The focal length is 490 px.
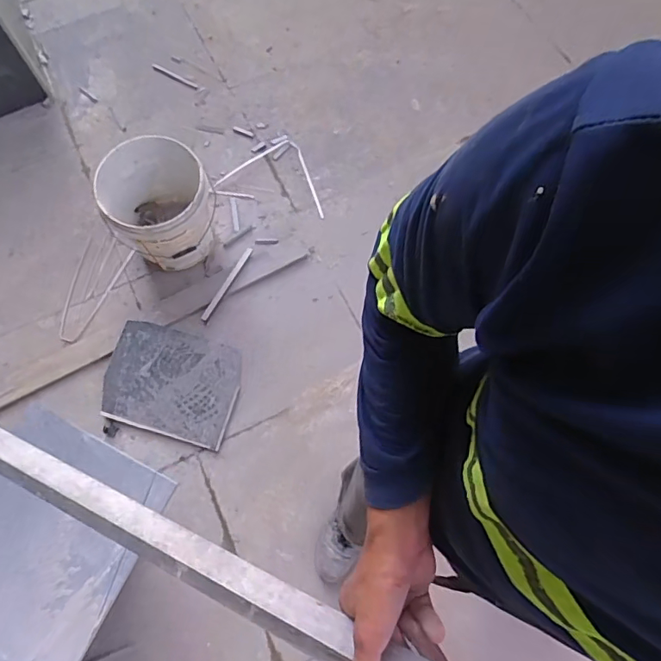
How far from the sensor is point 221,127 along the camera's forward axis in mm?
1860

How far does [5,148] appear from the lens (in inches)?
70.53

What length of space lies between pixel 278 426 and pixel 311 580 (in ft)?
1.403

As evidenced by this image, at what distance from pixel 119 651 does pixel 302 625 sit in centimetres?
115.8

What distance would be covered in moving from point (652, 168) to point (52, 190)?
1.940 metres

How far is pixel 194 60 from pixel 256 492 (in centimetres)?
173.7

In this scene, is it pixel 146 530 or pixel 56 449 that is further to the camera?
pixel 56 449

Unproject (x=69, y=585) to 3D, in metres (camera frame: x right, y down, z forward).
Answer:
(-0.550, 0.537, 1.001)

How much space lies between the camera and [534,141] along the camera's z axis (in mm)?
179

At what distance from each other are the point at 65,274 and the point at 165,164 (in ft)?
1.703

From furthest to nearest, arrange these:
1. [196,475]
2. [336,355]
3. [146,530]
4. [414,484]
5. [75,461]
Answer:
1. [336,355]
2. [196,475]
3. [75,461]
4. [146,530]
5. [414,484]

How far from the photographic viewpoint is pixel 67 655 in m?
0.955

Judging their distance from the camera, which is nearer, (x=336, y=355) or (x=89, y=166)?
(x=336, y=355)

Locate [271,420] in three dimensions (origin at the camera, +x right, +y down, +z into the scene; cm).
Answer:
(-18.4, 27.3, 149.2)

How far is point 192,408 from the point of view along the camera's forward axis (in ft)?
4.850

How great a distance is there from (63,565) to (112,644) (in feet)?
1.415

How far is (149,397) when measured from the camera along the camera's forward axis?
4.850 feet

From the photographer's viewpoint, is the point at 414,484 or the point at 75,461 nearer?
the point at 414,484

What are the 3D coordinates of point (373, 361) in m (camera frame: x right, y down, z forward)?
(0.036, 0.026, 0.421)

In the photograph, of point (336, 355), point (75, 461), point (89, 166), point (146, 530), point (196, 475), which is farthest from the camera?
point (89, 166)

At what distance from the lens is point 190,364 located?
152.1 centimetres

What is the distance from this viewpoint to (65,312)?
1592 mm

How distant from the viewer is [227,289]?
5.258ft
